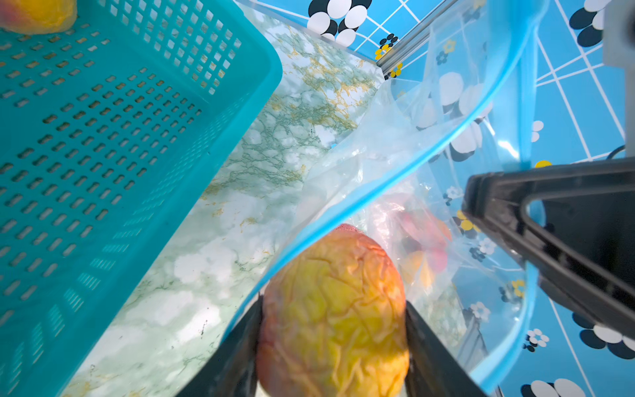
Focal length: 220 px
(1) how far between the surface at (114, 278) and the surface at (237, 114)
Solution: Around 5.3 in.
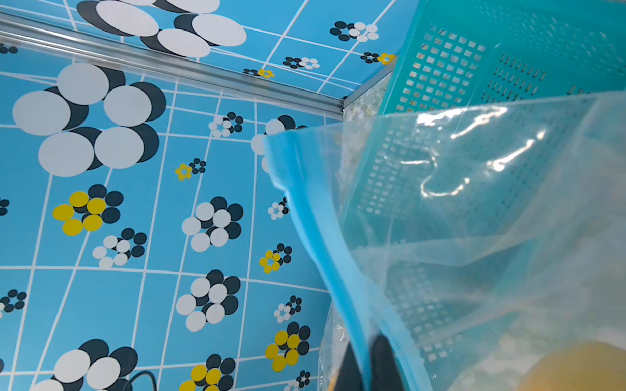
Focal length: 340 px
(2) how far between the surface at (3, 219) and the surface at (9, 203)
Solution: Around 1.0 in.
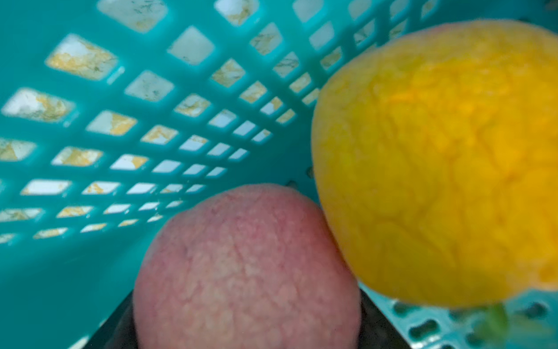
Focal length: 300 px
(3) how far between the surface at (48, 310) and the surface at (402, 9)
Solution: Around 5.1 in.
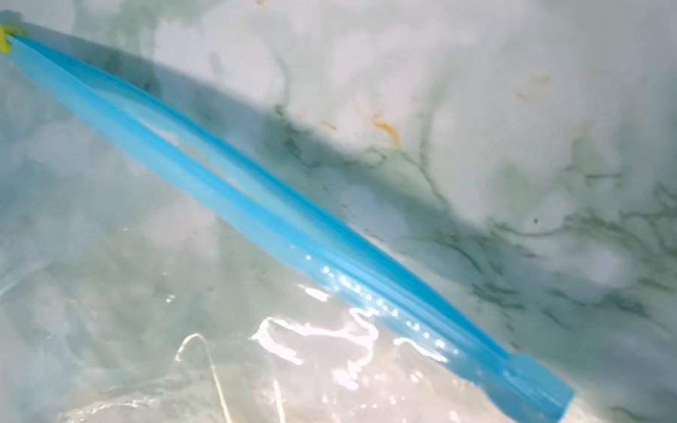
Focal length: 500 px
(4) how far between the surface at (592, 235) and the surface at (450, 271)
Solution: Around 1.4 in.
